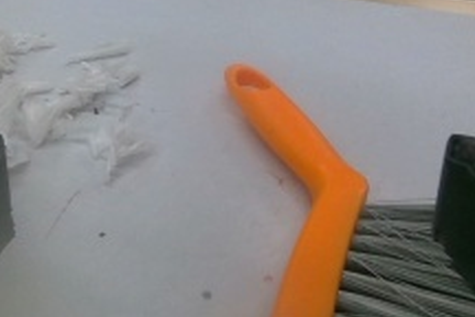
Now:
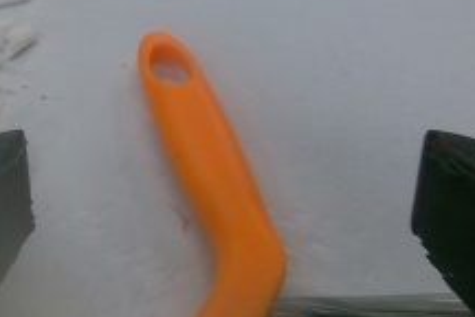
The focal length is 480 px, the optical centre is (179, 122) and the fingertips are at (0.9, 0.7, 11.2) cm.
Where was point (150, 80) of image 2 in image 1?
[238, 90]
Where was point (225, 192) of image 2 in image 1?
[311, 153]
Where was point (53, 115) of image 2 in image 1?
[163, 120]
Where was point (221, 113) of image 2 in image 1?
[296, 110]
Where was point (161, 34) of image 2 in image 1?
[239, 64]
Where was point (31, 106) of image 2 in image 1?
[145, 115]
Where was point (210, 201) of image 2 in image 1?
[300, 159]
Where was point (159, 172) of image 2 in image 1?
[253, 151]
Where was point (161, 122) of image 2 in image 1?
[252, 113]
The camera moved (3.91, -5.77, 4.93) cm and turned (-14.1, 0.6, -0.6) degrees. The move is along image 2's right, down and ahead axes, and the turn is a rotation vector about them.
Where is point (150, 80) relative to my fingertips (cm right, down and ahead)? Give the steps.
Same point in image 1: (238, 90)
Lens distortion: small
With the camera's turn undone = (238, 90) rotated by (14.1, -0.6, 0.6) degrees = (237, -32)
Disparity in y = -32 - 80 = -112 px
Pixels from centre = -32 - 122 = -154 px
Depth = (focal length * move down - pixels from centre * move ahead) / disparity = (480 * (-5.77) - (-154) * 4.93) / (-112) = (-2769.6 - (-759.22)) / (-112) = -2010.38 / (-112) = 17.9 cm
Right of the camera = (x - centre x) * depth / focal length = (150 - 179) * 17.9 / 480 = -1.1 cm
Down from the camera = (y - centre y) * depth / focal length = (80 - 122) * 17.9 / 480 = -1.6 cm
Offset = (right, down, depth) - fingertips = (-1.1, -1.6, 17.9) - (0.9, 0.7, 11.2) = (-2.0, -2.3, 6.7) cm
Would closing now pinch that exact spot? no
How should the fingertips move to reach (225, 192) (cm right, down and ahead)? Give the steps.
Same point in image 1: (311, 153)
Lens distortion: small
With the camera's turn undone = (311, 153) rotated by (14.1, -0.6, 0.6) degrees = (308, 35)
Disparity in y = 35 - 192 = -157 px
Pixels from centre = 35 - 122 = -87 px
Depth = (focal length * move down - pixels from centre * move ahead) / disparity = (480 * (-5.77) - (-87) * 4.93) / (-157) = (-2769.6 - (-428.91)) / (-157) = -2340.69 / (-157) = 14.9 cm
Right of the camera = (x - centre x) * depth / focal length = (225 - 179) * 14.9 / 480 = 1.4 cm
Down from the camera = (y - centre y) * depth / focal length = (192 - 122) * 14.9 / 480 = 2.2 cm
Offset = (right, down, depth) - fingertips = (1.4, 2.2, 14.9) - (0.9, 0.7, 11.2) = (0.5, 1.5, 3.7) cm
Would closing now pinch that exact spot? no
